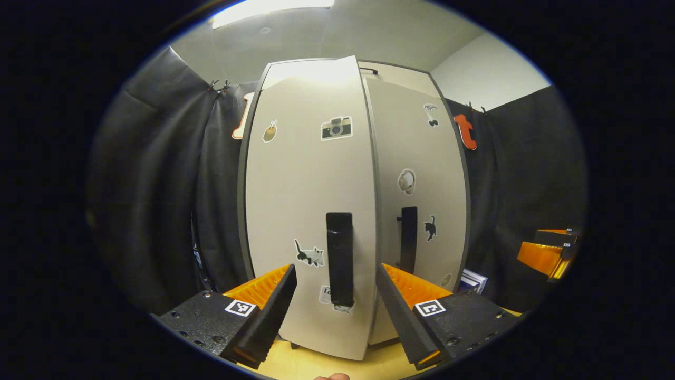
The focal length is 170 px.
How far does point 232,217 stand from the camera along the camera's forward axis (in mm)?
625

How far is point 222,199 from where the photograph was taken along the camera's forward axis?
615 millimetres

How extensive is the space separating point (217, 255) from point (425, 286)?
82.0 cm

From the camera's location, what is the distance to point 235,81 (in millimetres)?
707

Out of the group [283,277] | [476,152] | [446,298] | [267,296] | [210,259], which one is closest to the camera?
[446,298]

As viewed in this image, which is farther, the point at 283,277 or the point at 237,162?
the point at 237,162

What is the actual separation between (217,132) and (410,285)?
0.918 metres

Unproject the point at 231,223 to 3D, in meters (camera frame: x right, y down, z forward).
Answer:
(-0.459, 0.152, 0.620)

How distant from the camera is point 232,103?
638mm

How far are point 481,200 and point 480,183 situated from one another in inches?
3.63

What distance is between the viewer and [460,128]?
645 millimetres

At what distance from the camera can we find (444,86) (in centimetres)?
94.0

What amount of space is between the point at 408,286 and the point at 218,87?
3.943 feet

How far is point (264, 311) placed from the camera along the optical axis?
0.209ft

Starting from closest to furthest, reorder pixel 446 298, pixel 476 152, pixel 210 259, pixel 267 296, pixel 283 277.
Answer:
pixel 446 298 < pixel 267 296 < pixel 283 277 < pixel 210 259 < pixel 476 152

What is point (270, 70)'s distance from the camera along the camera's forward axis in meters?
0.330

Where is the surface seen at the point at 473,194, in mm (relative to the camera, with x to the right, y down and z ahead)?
(652, 10, 609)

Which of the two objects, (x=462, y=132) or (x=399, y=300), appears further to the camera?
(x=462, y=132)

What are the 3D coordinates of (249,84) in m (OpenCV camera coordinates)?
(-0.483, -0.678, 0.650)

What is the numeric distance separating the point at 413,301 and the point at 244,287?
0.358 feet

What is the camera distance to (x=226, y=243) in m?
0.603

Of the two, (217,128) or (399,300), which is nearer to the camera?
(399,300)

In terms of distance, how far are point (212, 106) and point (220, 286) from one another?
1.070 meters
